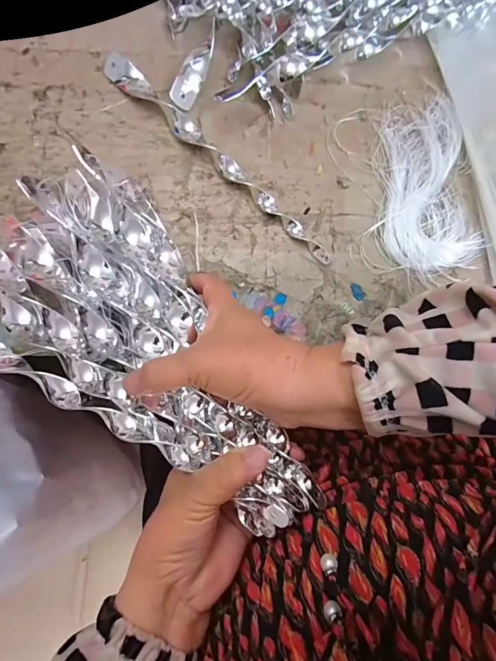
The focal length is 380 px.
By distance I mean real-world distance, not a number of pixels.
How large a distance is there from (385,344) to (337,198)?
21.2cm

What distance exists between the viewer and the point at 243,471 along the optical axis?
22.0cm

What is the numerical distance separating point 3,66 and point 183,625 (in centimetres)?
51.8

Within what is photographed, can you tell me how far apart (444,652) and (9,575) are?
67.9 cm

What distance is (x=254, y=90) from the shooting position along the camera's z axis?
0.38 metres

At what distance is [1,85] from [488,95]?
57.1 centimetres

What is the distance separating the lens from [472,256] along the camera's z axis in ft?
1.16

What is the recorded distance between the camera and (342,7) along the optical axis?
0.37 meters

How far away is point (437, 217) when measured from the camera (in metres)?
0.36

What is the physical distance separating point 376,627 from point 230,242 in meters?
0.29

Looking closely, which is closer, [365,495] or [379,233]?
[365,495]

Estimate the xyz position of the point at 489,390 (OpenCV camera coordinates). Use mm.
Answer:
(118, 29, 184)

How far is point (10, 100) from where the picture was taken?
0.38 metres

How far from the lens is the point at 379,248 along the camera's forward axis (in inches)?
13.86

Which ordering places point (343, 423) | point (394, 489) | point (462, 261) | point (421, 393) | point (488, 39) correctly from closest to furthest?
point (421, 393) < point (343, 423) < point (394, 489) < point (462, 261) < point (488, 39)

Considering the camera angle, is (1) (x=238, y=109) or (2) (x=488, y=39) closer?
(1) (x=238, y=109)

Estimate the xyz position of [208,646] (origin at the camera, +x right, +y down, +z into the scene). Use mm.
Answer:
(-24, 196, 233)

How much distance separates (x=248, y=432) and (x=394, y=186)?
0.28 meters

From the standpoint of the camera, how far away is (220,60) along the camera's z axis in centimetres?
39.4

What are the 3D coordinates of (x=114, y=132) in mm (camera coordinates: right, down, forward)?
(-131, -194, 370)

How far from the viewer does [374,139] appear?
0.38 metres

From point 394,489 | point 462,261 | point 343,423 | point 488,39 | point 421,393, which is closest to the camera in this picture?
point 421,393

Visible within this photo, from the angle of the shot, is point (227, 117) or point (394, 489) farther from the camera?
point (227, 117)
